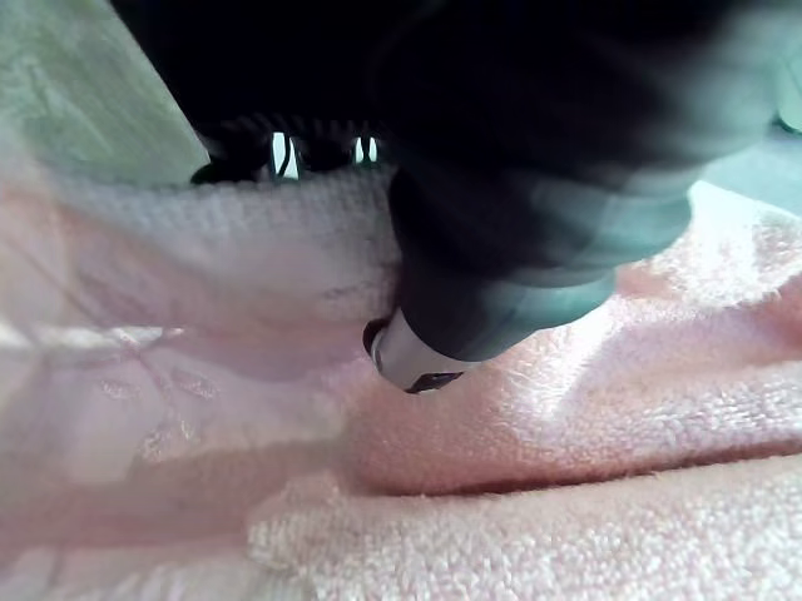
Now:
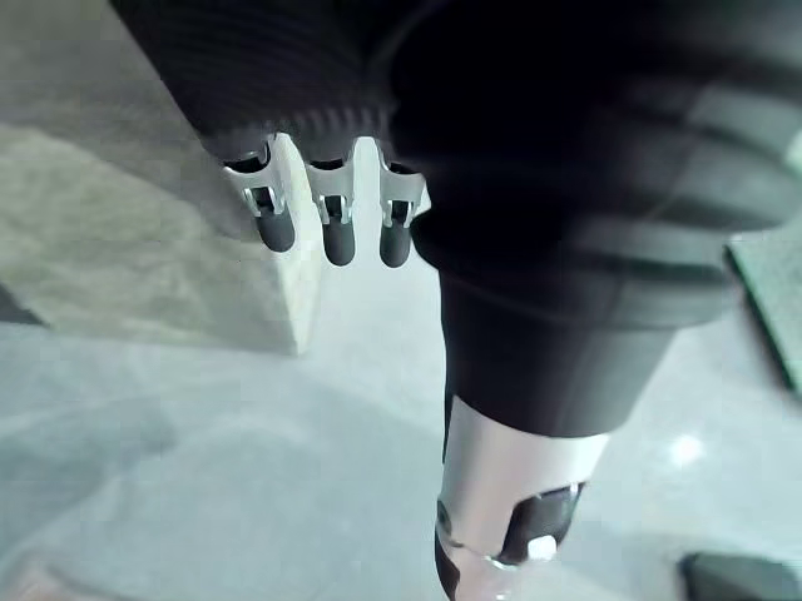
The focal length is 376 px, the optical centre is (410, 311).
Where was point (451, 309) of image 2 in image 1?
on the gripper
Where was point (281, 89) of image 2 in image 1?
on the gripper
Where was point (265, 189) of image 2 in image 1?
moved
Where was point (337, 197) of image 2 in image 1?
moved
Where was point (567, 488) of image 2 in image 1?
moved
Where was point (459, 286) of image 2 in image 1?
on the gripper
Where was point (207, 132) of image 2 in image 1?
on the gripper
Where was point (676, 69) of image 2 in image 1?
on the gripper
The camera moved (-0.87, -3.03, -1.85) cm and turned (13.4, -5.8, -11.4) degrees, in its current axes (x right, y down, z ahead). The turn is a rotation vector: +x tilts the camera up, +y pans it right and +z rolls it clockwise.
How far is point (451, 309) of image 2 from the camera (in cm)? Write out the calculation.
Same point in image 1: it moves with the camera, so can't triangulate
Depth ≈ 6.6 cm
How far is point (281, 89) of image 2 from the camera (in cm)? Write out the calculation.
Same point in image 1: it moves with the camera, so can't triangulate
Depth ≈ 6.7 cm
